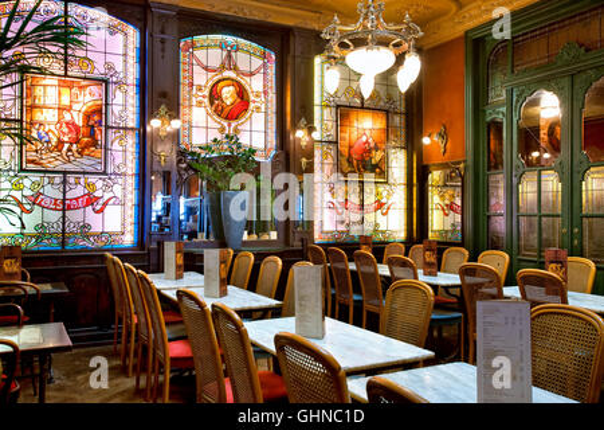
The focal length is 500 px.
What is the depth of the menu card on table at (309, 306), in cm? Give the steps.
Edges: (307, 263), (310, 339)
Real size ≈ 36.4 cm
Size in the image = sqrt((310 - 307)^2 + (339 - 263)^2) = 76 px
Depth = focal length * real size / size in the image = 500 * 36.4 / 76 = 239.5 cm
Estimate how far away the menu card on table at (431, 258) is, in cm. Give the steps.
Edges: (430, 239), (430, 276)
Real size ≈ 35.7 cm
Size in the image = 276 - 239 = 37 px
Depth = focal length * real size / size in the image = 500 * 35.7 / 37 = 482.4 cm
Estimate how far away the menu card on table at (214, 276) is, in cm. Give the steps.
Edges: (216, 248), (216, 298)
Real size ≈ 36.6 cm
Size in the image = 298 - 248 = 50 px
Depth = focal length * real size / size in the image = 500 * 36.6 / 50 = 366.0 cm
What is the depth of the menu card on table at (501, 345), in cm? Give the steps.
Edges: (504, 299), (504, 402)
Real size ≈ 28.3 cm
Size in the image = 402 - 299 = 103 px
Depth = focal length * real size / size in the image = 500 * 28.3 / 103 = 137.4 cm
